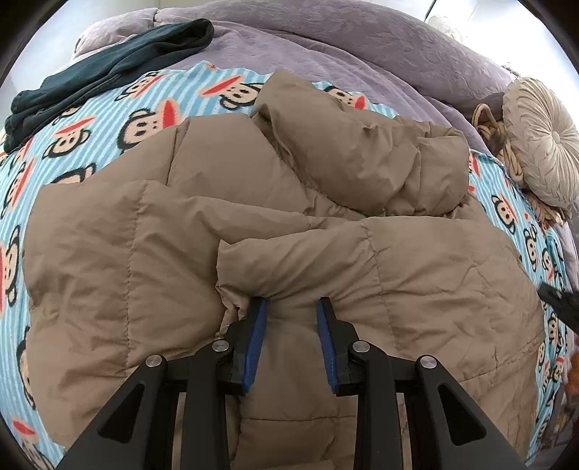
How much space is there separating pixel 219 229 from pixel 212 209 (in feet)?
0.036

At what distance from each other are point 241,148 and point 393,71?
51.2cm

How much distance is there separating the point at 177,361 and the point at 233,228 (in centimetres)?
6.7

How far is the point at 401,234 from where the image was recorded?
0.128 m

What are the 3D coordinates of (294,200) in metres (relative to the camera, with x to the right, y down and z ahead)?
(0.002, -0.027, 0.130)

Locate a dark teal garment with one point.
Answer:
[108,72]

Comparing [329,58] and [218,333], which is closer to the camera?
[218,333]

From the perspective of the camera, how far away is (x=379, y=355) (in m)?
0.068

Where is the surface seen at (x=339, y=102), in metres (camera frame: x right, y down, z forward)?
(0.038, -0.112, 0.144)

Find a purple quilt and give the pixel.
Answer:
(325, 47)

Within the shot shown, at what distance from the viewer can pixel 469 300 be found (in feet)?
0.365

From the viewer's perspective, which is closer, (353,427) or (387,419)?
(387,419)

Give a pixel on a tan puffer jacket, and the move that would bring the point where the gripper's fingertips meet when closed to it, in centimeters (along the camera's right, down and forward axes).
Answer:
(180, 235), offset (-5.2, -4.0, -3.4)

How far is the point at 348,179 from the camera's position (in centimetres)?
14.1

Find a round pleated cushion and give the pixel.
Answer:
[543,144]

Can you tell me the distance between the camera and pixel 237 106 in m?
0.198

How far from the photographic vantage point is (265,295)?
0.108m

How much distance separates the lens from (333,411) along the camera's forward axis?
3.49 inches

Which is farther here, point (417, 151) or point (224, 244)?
point (417, 151)

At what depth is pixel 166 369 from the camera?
0.062m

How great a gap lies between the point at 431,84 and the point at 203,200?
59.7 cm
